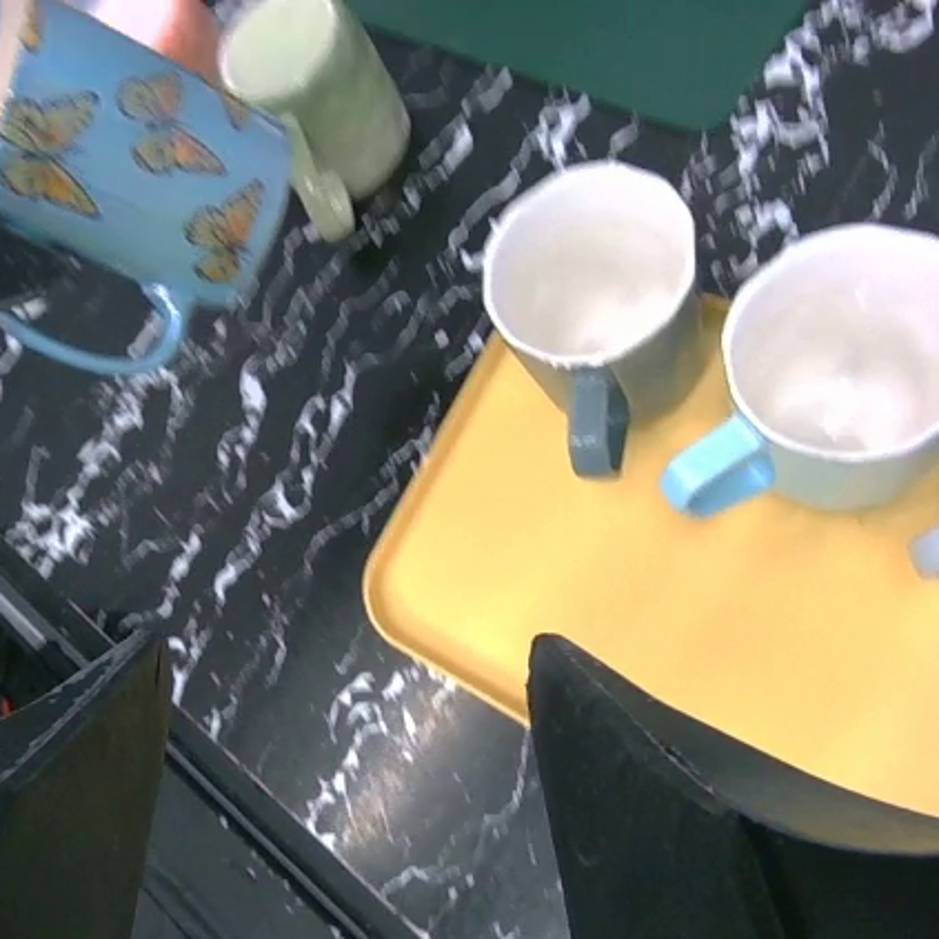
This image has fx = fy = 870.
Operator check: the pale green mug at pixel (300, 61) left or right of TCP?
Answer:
Left.
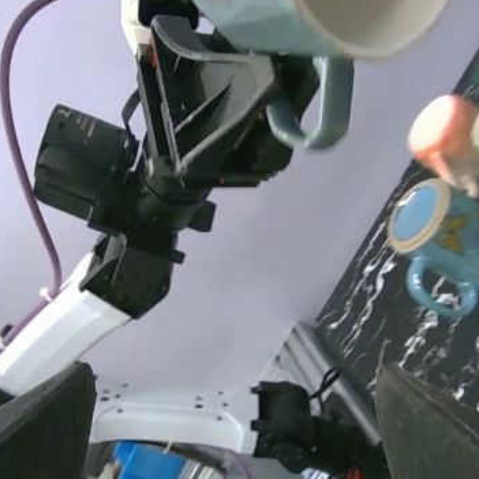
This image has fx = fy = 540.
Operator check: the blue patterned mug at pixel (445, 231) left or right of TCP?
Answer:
Right.
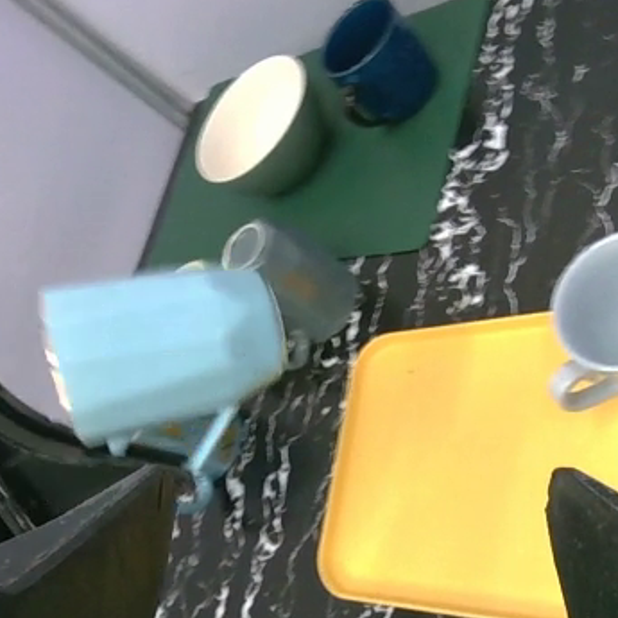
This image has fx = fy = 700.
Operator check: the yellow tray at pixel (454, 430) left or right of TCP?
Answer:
Right.
